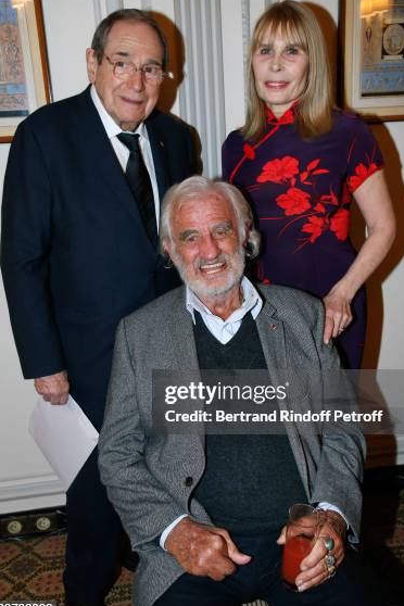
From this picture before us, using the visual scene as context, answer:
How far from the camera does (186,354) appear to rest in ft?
4.93

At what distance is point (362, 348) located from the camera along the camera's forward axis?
1923 mm

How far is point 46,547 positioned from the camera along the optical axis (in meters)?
2.40

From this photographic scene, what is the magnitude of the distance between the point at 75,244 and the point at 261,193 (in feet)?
1.95

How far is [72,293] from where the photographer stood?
174 cm

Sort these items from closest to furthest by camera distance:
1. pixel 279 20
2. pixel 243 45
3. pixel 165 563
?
1. pixel 165 563
2. pixel 279 20
3. pixel 243 45

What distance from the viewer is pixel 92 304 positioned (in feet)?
5.70

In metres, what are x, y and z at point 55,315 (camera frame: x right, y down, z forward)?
(-0.46, 0.04, 1.80)

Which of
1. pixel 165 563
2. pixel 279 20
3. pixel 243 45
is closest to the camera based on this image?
pixel 165 563

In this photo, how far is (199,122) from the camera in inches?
85.5

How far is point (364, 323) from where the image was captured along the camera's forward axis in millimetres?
1886

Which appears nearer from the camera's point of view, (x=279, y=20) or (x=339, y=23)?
(x=279, y=20)

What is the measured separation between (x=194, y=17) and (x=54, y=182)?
90 centimetres

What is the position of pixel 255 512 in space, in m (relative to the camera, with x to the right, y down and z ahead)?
(0.14, 0.53, 1.45)

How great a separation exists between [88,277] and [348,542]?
102 cm

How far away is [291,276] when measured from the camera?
1822 mm

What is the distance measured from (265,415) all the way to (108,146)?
2.96 ft

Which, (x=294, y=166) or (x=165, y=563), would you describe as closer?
(x=165, y=563)

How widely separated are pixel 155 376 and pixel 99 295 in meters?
0.36

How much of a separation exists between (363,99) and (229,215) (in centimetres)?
106

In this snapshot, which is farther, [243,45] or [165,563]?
[243,45]

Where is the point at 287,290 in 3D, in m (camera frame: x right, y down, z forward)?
(0.25, -0.04, 1.67)

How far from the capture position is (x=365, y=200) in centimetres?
179
